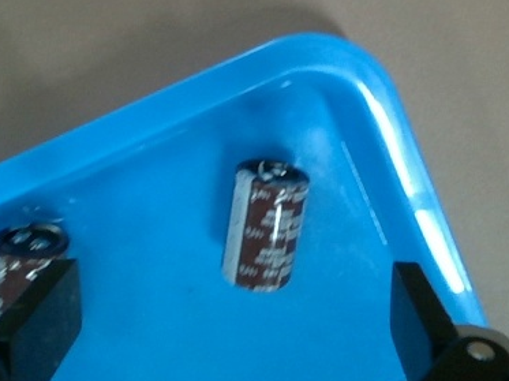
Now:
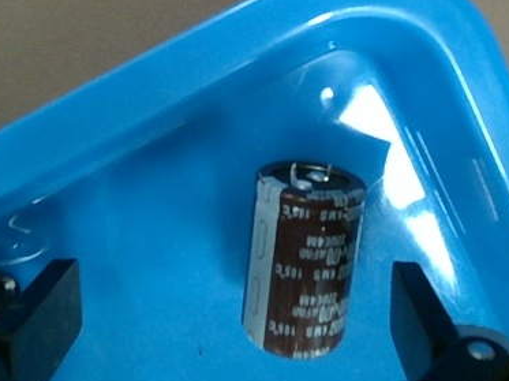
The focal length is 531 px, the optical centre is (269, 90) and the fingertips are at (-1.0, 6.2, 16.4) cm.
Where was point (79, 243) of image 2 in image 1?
[109, 209]
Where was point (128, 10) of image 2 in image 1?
[153, 50]
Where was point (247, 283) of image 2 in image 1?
[226, 239]
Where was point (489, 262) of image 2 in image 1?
[389, 231]
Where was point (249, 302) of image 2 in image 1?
[227, 252]
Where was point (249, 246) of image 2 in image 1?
[228, 214]
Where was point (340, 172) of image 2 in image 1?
[292, 169]
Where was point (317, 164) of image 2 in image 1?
[278, 162]
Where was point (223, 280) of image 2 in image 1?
[210, 236]
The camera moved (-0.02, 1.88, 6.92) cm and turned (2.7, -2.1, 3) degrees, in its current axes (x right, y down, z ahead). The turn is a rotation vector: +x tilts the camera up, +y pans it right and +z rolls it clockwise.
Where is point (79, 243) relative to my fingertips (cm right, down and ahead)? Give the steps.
In image 1: (109, 209)
Lens distortion: small
Corrected for the turn = (109, 209) rotated by (-2.7, 2.1, -3) degrees = (135, 242)
Shift in x = 135 - 79 = 56 px
Pixels from centre = 135 - 269 = -134 px
Depth = (focal length · move right - pixels from centre · move ahead) / shift = (531 · (-0.02) - (-134) · 6.92) / 56 = (-10.62 - (-927.28)) / 56 = 916.66 / 56 = 16.4 cm
Right of the camera = (x - centre x) · depth / focal length = (79 - 269) · 16.4 / 531 = -5.9 cm
Down from the camera = (y - centre y) · depth / focal length = (243 - 90) · 16.4 / 531 = 4.7 cm
From the fingertips = (right, down, depth) - fingertips = (-5.9, 4.7, 16.4) - (-1.0, 6.2, 16.4) = (-4.9, -1.5, 0.0) cm
Between the fingers? maybe
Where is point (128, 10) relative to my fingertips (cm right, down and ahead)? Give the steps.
In image 1: (153, 50)
Lens distortion: small
Corrected for the turn = (153, 50) rotated by (-2.7, 2.1, -3) degrees = (172, 81)
Shift in y = 81 - 10 = 71 px
Pixels from centre = 81 - 90 = -9 px
Depth = (focal length · move down - pixels from centre · move ahead) / shift = (531 · 1.88 - (-9) · 6.92) / 71 = (998.28 - (-62.28)) / 71 = 1060.56 / 71 = 14.9 cm
Right of the camera = (x - centre x) · depth / focal length = (128 - 269) · 14.9 / 531 = -4.0 cm
Down from the camera = (y - centre y) · depth / focal length = (10 - 90) · 14.9 / 531 = -2.2 cm
From the fingertips = (right, down, depth) - fingertips = (-4.0, -2.2, 14.9) - (-1.0, 6.2, 16.4) = (-3.0, -8.4, -1.5) cm
Between the fingers? no
